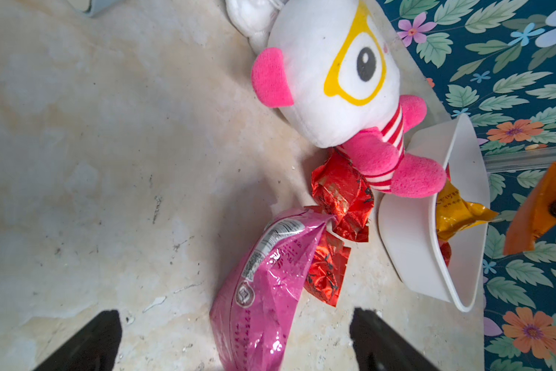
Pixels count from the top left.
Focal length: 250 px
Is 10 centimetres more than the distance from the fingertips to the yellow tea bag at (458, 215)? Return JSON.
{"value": false}
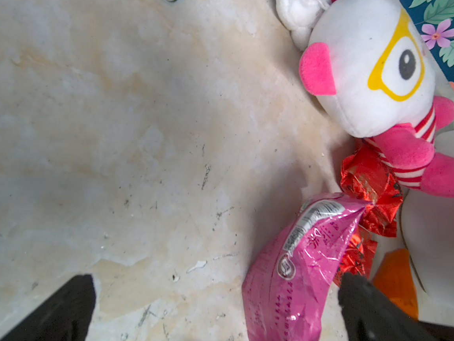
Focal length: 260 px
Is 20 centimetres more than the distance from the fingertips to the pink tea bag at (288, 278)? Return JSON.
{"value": true}
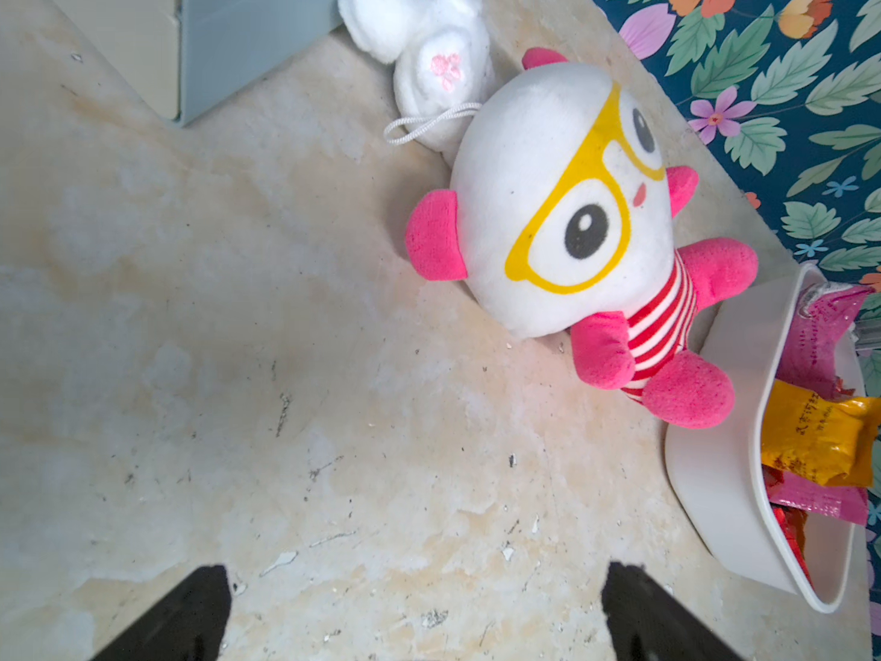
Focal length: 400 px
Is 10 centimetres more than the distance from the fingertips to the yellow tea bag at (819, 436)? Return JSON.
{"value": false}
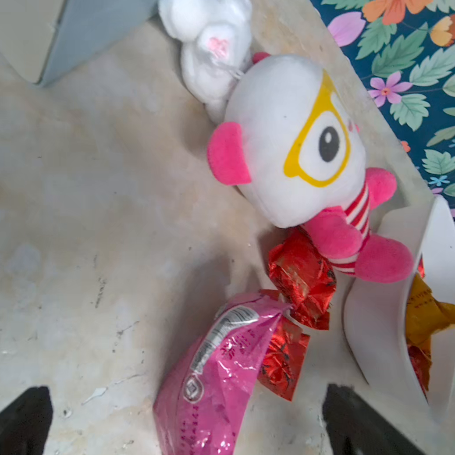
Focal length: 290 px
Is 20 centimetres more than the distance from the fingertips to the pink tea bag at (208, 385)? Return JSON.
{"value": true}
